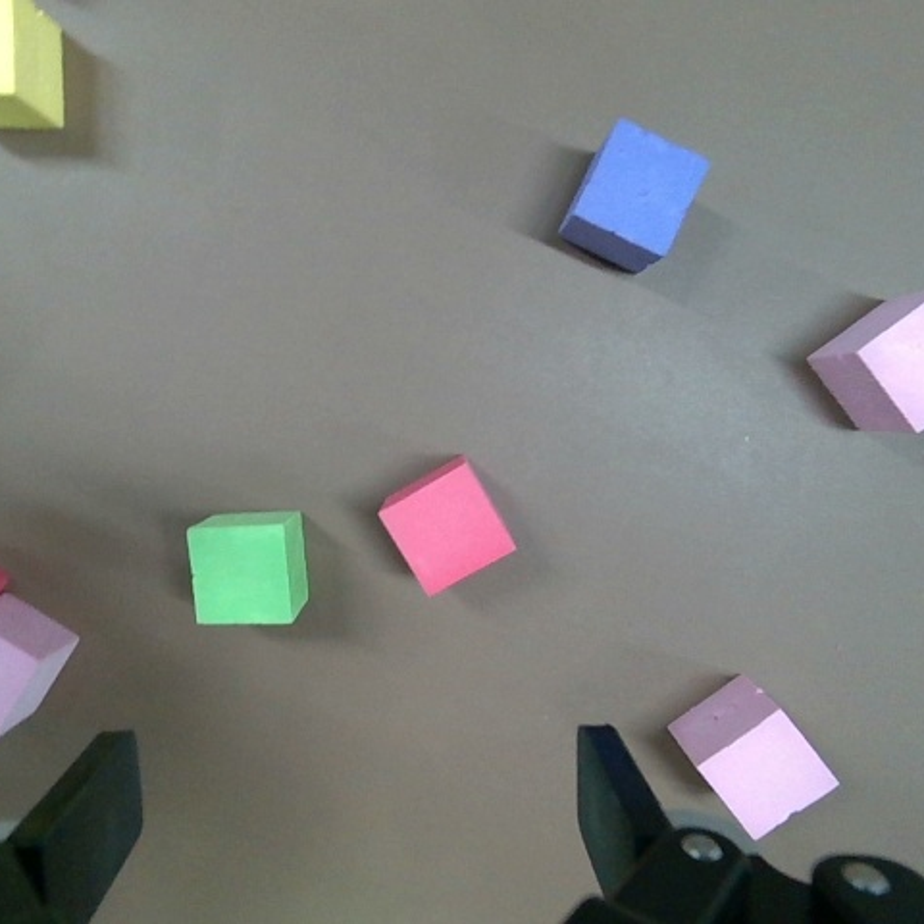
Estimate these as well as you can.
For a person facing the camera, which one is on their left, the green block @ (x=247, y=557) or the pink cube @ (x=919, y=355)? the pink cube
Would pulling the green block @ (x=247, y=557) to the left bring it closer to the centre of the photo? no
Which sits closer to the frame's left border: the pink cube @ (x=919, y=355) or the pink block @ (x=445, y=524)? the pink block
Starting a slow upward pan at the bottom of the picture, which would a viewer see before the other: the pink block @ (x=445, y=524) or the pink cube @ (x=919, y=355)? the pink block
